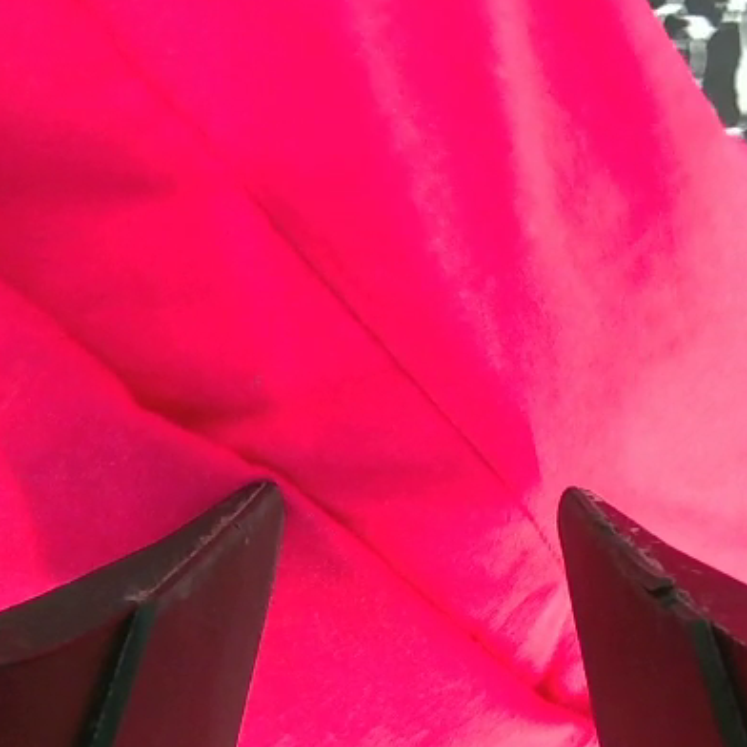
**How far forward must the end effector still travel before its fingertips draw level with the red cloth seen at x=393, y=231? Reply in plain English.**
Moving straight along its axis, the tool tip reaches the level of the red cloth seen at x=393, y=231 after 3.1 cm.

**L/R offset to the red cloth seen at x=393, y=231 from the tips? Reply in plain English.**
The side-to-side move that centers the gripper on the red cloth seen at x=393, y=231 is 0.4 cm left.

